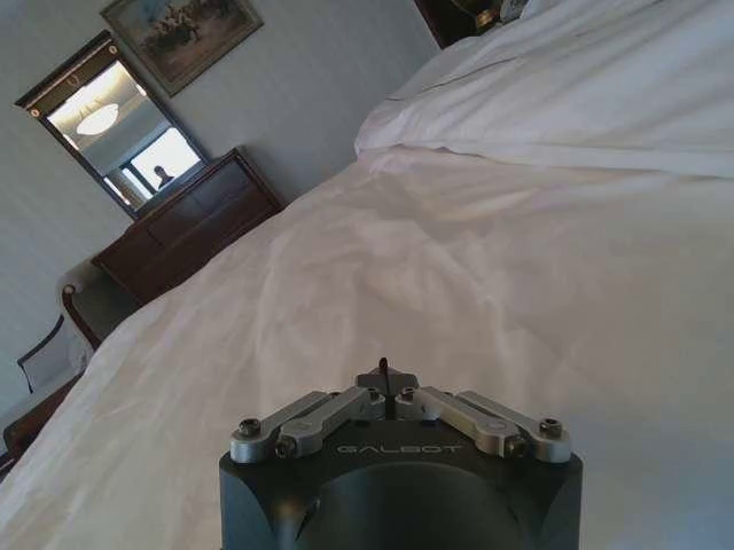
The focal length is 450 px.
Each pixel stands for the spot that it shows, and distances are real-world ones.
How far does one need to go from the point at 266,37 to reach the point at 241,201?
1.130m

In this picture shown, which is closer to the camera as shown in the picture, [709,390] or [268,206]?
[709,390]

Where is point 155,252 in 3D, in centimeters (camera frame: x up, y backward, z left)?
(15.7, -281.0, 129.6)

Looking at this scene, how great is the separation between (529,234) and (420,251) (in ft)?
0.446

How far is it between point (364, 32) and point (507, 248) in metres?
3.116

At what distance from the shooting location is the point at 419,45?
3120 millimetres

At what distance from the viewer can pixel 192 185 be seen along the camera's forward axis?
8.911ft

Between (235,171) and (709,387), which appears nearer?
(709,387)

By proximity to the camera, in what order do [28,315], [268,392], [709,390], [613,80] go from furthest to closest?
[28,315], [268,392], [613,80], [709,390]

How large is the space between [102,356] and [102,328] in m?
1.802

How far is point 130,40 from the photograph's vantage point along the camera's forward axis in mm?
2816

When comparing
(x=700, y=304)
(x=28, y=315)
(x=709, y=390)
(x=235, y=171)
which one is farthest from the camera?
(x=28, y=315)

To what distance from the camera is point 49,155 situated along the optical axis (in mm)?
2933

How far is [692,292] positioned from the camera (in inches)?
9.63

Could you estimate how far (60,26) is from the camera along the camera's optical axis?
2734 mm

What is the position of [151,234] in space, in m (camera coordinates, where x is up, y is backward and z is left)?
(0.269, -2.771, 1.300)

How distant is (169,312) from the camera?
1100 mm

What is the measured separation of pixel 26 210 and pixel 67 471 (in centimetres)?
311.6

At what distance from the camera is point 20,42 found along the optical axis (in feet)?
8.944

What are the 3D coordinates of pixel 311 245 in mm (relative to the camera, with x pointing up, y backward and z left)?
(53, -742, 83)

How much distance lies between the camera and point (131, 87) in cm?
288.1

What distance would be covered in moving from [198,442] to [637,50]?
541 mm
